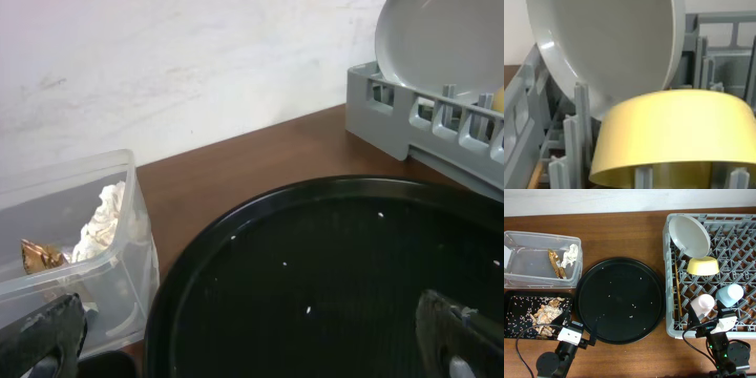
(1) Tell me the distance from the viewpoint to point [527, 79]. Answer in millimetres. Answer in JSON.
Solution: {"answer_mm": 368}
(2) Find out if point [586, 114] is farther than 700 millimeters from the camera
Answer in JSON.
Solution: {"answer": false}
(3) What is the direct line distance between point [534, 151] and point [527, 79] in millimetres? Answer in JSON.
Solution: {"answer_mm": 65}
